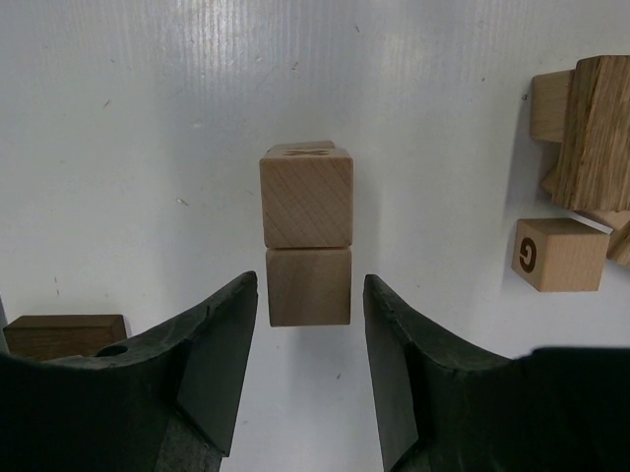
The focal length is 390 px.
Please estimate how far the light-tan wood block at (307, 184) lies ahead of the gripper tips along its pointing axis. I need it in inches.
0.4 in
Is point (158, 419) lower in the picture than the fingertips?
yes
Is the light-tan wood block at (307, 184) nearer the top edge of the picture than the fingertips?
yes
